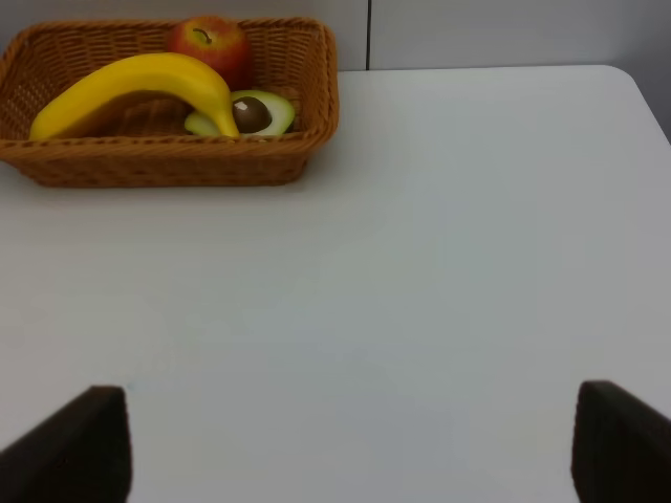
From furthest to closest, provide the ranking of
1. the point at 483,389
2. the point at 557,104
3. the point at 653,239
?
the point at 557,104, the point at 653,239, the point at 483,389

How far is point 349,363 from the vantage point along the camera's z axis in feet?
1.31

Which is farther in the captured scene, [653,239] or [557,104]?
[557,104]

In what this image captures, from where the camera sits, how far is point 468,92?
23.62 inches

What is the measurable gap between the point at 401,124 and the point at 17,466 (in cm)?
51.3

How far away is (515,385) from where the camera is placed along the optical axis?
1.277 ft

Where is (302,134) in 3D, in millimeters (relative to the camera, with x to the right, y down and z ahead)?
(-23, -88, 461)

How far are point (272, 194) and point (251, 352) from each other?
15.0 centimetres

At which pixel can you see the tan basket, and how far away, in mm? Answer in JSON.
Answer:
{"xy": [167, 167], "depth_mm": 480}

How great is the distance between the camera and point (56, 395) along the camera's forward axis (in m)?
0.38

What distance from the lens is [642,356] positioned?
40.3cm

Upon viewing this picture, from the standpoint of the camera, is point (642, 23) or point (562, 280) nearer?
point (562, 280)

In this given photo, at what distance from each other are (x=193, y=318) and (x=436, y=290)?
6.58 inches

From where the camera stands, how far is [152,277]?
1.464ft

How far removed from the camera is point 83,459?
0.10 metres

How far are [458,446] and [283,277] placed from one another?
165mm

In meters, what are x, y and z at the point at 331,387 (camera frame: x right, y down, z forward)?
(-0.001, 0.081, 0.388)

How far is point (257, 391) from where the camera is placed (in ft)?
1.27
